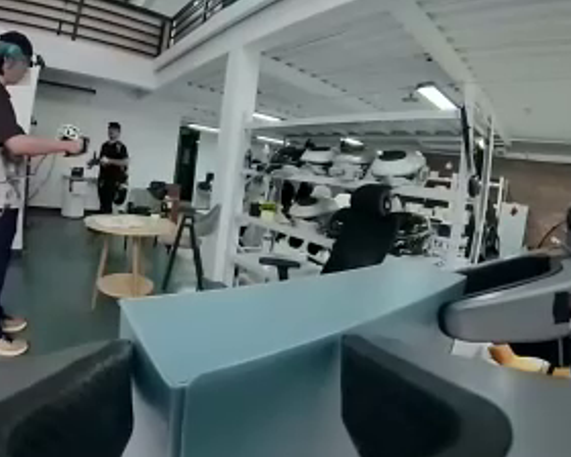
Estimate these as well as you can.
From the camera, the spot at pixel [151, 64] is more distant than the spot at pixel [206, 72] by 0.62 metres.
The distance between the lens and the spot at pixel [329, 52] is 3.16 metres.
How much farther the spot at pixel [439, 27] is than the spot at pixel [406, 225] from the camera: 0.37 metres.
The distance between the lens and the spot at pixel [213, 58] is 2.96 metres.
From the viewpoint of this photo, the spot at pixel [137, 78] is 4.06 metres away.
